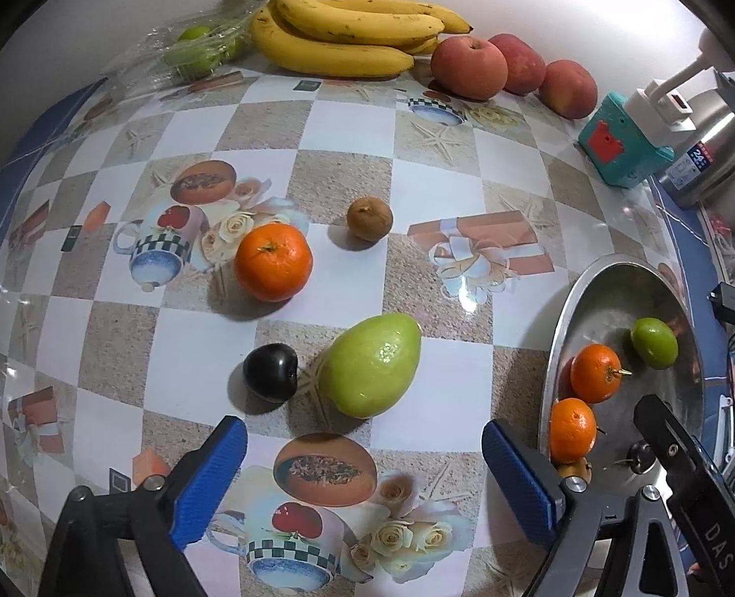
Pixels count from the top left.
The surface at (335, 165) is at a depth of 0.193 metres.
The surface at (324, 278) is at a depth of 0.168 metres.
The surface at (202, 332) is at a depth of 0.152 metres.
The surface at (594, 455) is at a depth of 0.147 metres.
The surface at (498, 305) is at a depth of 0.173 metres.
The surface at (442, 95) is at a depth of 0.237 metres.
